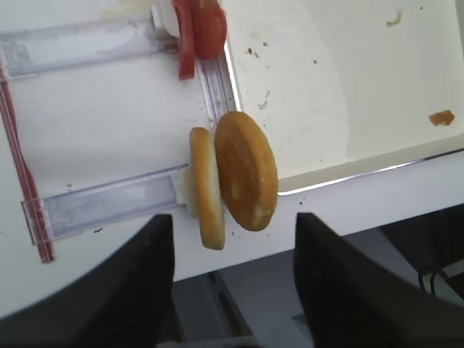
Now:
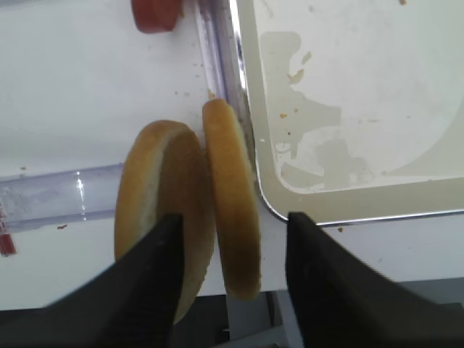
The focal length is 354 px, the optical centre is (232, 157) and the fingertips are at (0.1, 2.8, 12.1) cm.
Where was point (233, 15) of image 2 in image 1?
[229, 68]
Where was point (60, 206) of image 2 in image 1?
[99, 213]
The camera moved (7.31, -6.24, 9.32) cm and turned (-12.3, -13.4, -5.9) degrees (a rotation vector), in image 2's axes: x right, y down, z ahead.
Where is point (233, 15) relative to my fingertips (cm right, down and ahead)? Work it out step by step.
In image 1: (229, 68)
Lens distortion: small
Corrected for the turn = (229, 68) rotated by (12.3, 13.4, 5.9) degrees = (331, -19)
Disparity in x = 331 - 233 = 98 px
Pixels from centre = 331 - 232 = 99 px
Depth = (focal length * move right - pixels from centre * move ahead) / disparity = (354 * 7.31 - 99 * 9.32) / 98 = (2587.74 - 922.68) / 98 = 1665.06 / 98 = 17.0 cm
Right of the camera = (x - centre x) * depth / focal length = (233 - 232) * 17.0 / 354 = 0.0 cm
Down from the camera = (y - centre y) * depth / focal length = (15 - 157) * 17.0 / 354 = -6.8 cm
From the fingertips = (right, down, depth) - fingertips = (0.0, -6.8, 17.0) - (0.1, 2.8, 12.1) = (-0.1, -9.6, 4.9) cm
Between the fingers? no
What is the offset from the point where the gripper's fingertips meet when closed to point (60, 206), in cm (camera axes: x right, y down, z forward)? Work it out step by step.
In image 1: (99, 213)
Lens distortion: small
Corrected for the turn = (99, 213) rotated by (12.3, 13.4, 5.9) degrees = (187, 126)
Disparity in x = 187 - 60 = 127 px
Pixels from centre = 187 - 232 = -45 px
Depth = (focal length * move right - pixels from centre * move ahead) / disparity = (354 * 7.31 - (-45) * 9.32) / 127 = (2587.74 - (-419.4)) / 127 = 3007.14 / 127 = 23.7 cm
Right of the camera = (x - centre x) * depth / focal length = (60 - 232) * 23.7 / 354 = -11.5 cm
Down from the camera = (y - centre y) * depth / focal length = (206 - 157) * 23.7 / 354 = 3.3 cm
From the fingertips = (right, down, depth) - fingertips = (-11.5, 3.3, 23.7) - (0.1, 2.8, 12.1) = (-11.6, 0.5, 11.6) cm
Between the fingers? no
